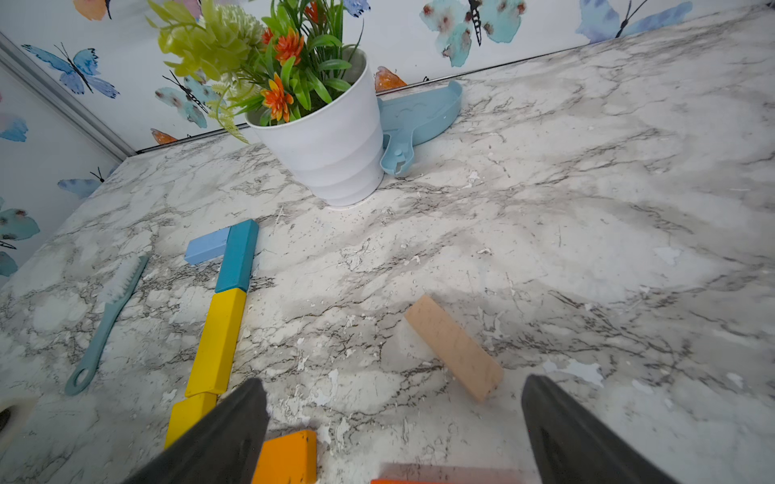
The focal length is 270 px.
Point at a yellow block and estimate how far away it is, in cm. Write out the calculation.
Pixel: (211, 370)
Edge pixels: (200, 339), (235, 349)
Size in pixels = sqrt((235 - 200)^2 + (349 - 339)^2) = 36 px
Physical size: about 3.4 cm
Distance from the camera = focal length * physical size / size in pixels = 270 * 3.4 / 36 = 25.5 cm
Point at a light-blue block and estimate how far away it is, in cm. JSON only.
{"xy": [206, 247], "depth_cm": 33.2}
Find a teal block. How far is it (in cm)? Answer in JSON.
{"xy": [243, 232], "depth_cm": 32.6}
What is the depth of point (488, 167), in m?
0.297
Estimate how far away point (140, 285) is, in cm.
35.1
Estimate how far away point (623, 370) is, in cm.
17.0
